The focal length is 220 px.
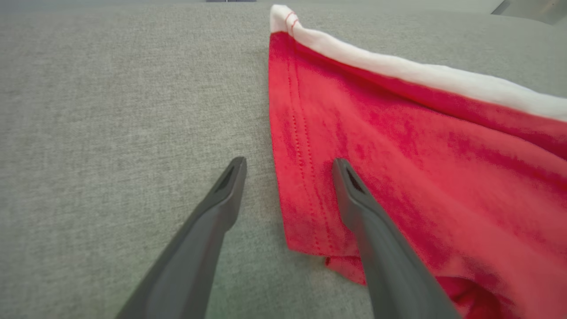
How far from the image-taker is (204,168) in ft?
0.351

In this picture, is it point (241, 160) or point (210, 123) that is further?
point (210, 123)

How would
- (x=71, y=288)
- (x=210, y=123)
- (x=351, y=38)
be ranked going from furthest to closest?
(x=351, y=38), (x=210, y=123), (x=71, y=288)

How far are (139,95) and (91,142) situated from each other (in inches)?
1.37

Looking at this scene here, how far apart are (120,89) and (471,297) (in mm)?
205

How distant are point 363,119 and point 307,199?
0.065 meters

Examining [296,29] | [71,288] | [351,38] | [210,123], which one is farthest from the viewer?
[351,38]

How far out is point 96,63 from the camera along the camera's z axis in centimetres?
12.8

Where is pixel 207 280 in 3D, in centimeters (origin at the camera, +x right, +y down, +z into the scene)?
(-2.3, 4.0, 6.6)

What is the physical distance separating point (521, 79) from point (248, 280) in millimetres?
310

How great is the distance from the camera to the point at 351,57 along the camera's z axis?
144 millimetres

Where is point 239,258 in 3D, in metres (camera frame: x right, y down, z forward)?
(-0.019, 0.045, 0.092)

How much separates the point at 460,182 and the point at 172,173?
0.161 metres

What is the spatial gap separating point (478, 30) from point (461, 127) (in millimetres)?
211

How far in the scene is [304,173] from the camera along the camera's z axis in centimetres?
11.3

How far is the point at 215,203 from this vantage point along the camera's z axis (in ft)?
0.251

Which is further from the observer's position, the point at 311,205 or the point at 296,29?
the point at 296,29

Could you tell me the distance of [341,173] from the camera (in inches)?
3.70

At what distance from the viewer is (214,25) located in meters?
0.166

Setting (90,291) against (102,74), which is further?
(102,74)

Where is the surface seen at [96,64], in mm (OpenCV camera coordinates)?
(-113, -53, 127)

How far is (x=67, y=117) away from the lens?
107 millimetres

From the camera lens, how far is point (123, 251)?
0.086 meters
